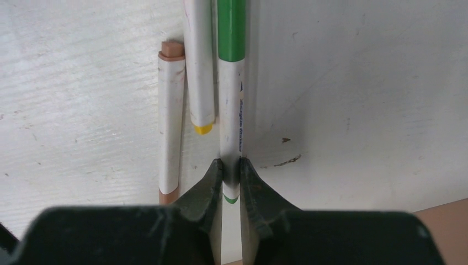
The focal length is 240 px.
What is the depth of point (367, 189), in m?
0.16
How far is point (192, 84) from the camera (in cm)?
11.9
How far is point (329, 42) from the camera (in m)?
0.11
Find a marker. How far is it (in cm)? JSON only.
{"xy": [231, 40], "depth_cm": 10.2}
